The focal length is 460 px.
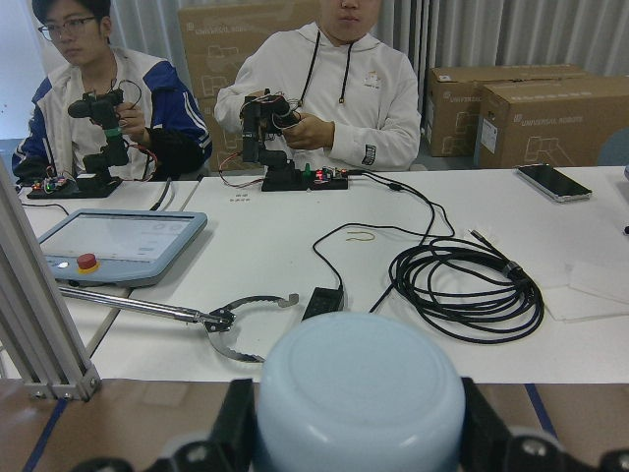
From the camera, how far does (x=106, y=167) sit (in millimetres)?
1069

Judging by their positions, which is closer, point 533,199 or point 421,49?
point 533,199

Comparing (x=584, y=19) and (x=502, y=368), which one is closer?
(x=502, y=368)

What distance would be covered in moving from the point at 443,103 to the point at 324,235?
87.13 inches

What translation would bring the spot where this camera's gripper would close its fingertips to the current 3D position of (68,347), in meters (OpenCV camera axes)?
(-0.253, 0.051, 0.282)

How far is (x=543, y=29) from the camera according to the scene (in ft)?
9.67

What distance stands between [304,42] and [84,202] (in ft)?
2.43

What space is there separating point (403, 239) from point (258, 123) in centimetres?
45.5

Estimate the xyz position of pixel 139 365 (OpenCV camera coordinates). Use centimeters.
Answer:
(-24.0, 17.5, 61.8)

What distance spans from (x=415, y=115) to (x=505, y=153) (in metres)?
1.33

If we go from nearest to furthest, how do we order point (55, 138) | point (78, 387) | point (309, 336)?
point (309, 336) → point (78, 387) → point (55, 138)

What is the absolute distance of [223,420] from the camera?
12.6 centimetres

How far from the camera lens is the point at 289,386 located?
124 mm

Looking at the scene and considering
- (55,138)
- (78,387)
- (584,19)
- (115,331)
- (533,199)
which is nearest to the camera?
(78,387)

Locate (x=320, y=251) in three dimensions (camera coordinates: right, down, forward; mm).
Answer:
(8, 27, 827)

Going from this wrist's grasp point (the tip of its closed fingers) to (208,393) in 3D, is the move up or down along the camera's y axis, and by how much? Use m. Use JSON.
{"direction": "down", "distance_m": 0.107}

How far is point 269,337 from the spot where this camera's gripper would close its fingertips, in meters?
0.50

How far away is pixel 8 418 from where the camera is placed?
18.16 inches

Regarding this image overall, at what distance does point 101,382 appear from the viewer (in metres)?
0.49

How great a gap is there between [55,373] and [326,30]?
1145mm

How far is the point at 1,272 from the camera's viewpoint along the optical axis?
1.262ft

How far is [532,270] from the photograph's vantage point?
744mm

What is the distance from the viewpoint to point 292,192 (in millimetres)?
1035

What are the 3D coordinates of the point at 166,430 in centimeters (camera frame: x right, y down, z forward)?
(-14.6, 18.9, 44.4)

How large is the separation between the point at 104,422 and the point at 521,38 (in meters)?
3.31

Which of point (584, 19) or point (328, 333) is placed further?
point (584, 19)

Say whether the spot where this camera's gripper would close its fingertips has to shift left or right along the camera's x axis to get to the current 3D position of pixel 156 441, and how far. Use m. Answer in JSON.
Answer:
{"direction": "left", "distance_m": 0.164}
